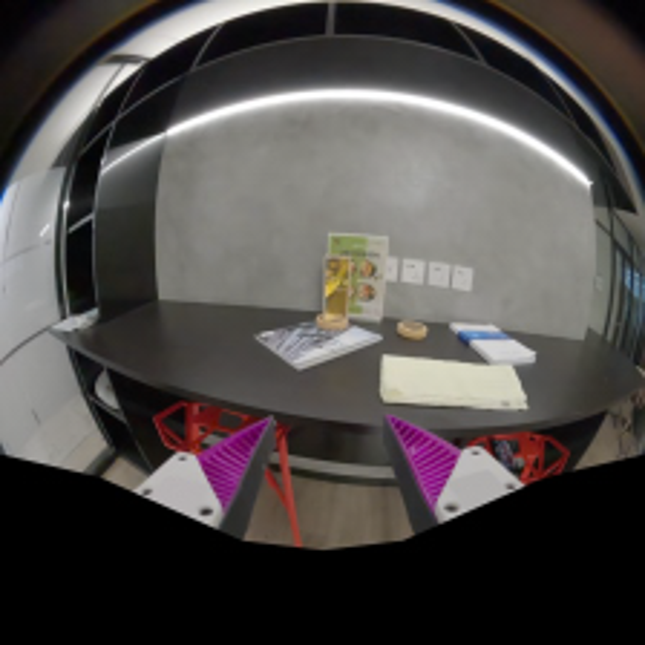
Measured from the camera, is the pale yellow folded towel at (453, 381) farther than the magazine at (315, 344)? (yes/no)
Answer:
no
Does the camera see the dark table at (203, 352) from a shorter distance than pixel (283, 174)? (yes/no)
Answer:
yes
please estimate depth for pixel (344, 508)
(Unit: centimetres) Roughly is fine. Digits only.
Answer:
108
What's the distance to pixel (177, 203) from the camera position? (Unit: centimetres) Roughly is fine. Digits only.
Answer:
96
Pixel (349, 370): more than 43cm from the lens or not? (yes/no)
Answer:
yes
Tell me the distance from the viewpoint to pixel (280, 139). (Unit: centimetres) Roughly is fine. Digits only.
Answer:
81
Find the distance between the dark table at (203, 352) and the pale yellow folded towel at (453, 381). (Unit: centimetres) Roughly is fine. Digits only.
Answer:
63
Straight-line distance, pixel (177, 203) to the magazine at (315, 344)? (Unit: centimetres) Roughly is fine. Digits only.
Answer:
96
